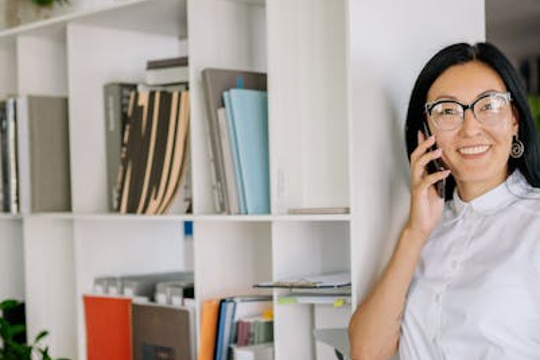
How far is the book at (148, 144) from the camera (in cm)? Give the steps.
Edge pixels: (161, 89), (149, 215)
Real size ~ 36.7 cm
Size in pixels = sqrt((161 - 149)**2 + (215 - 89)**2) = 127 px
Focal length ~ 940 px
Depth = focal length * real size / size in pixels = 940 * 36.7 / 127 = 271.6 cm
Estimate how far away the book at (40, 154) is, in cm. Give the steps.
Edge pixels: (42, 95), (46, 213)
Real size ~ 39.7 cm
Size in pixels = sqrt((46 - 42)**2 + (213 - 95)**2) = 118 px
Depth = focal length * real size / size in pixels = 940 * 39.7 / 118 = 316.3 cm
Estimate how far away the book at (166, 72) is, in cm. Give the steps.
Edge pixels: (144, 73), (189, 69)
Real size ~ 13.4 cm
Size in pixels = sqrt((189 - 144)**2 + (73 - 69)**2) = 45 px
Depth = focal length * real size / size in pixels = 940 * 13.4 / 45 = 279.9 cm
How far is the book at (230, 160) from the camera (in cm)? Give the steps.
Edge pixels: (224, 107), (236, 214)
Real size ~ 27.8 cm
Size in pixels = sqrt((236 - 224)**2 + (214 - 107)**2) = 108 px
Depth = focal length * real size / size in pixels = 940 * 27.8 / 108 = 242.0 cm
